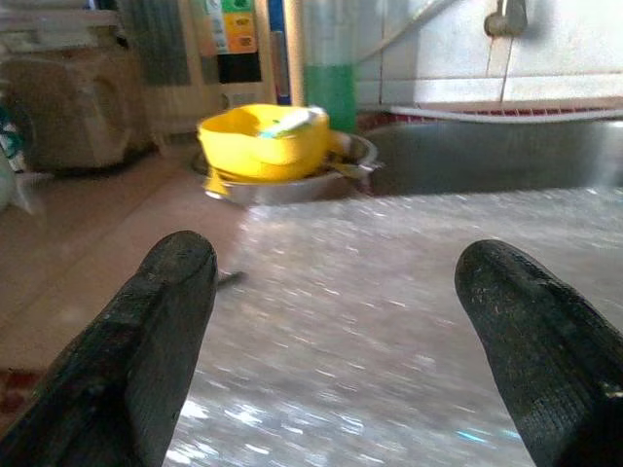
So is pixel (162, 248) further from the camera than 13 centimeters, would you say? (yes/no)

No.

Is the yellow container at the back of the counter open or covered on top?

The yellow container is open on top.

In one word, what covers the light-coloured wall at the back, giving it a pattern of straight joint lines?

Tiles

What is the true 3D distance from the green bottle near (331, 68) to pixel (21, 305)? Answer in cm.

Roughly 35.5 centimeters.

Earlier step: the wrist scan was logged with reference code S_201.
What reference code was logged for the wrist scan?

The wrist scan was logged with reference code S_201.

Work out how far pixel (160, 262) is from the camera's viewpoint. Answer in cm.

Roughly 8.2 centimeters.

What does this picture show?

Two dark gripper fingers reach over a shiny silvery surface in what looks like a kitchen, with a yellow container in a metal bowl, a green liquid bottle and a tiled wall behind.

